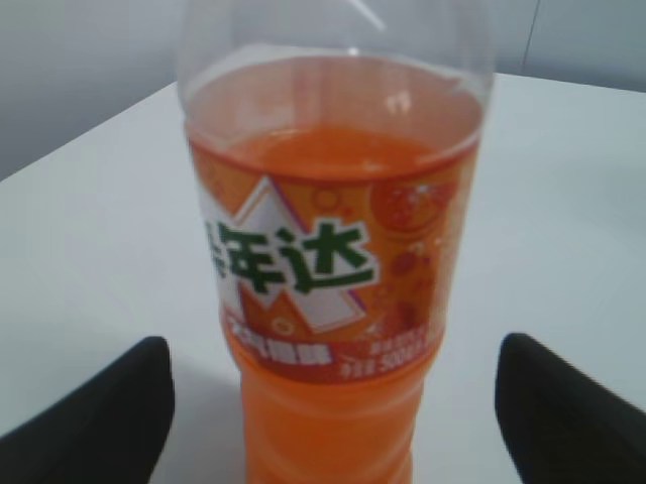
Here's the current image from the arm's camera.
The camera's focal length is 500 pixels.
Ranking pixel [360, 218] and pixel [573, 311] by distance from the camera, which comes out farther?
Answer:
pixel [573, 311]
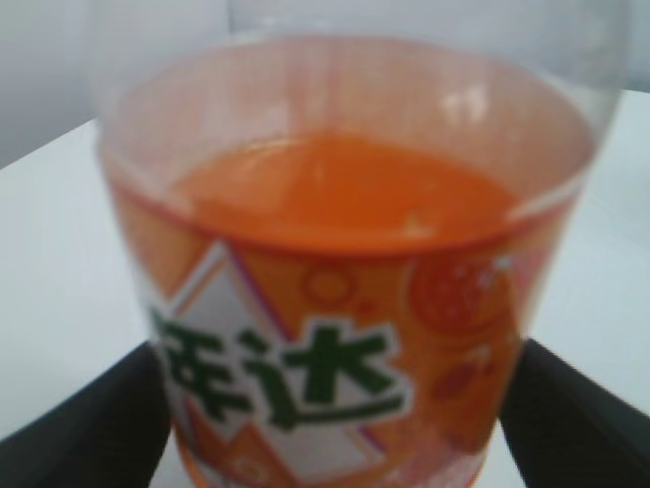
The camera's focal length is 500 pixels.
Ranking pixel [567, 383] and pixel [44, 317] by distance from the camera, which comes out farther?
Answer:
pixel [44, 317]
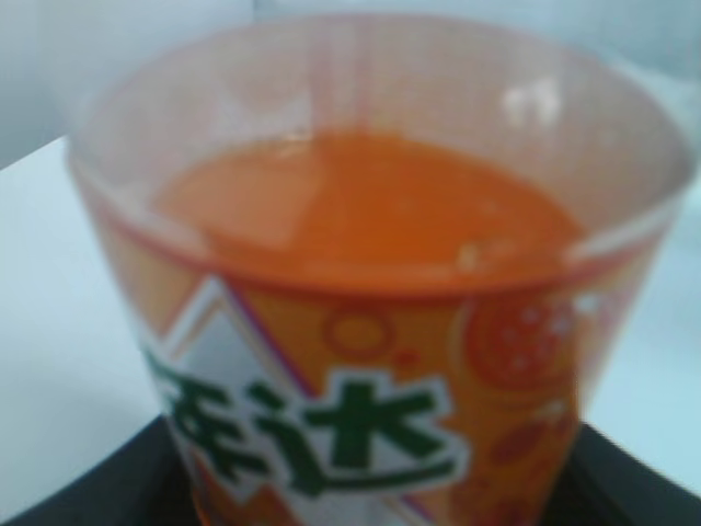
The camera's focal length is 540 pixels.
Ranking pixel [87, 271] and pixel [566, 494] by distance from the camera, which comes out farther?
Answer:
pixel [87, 271]
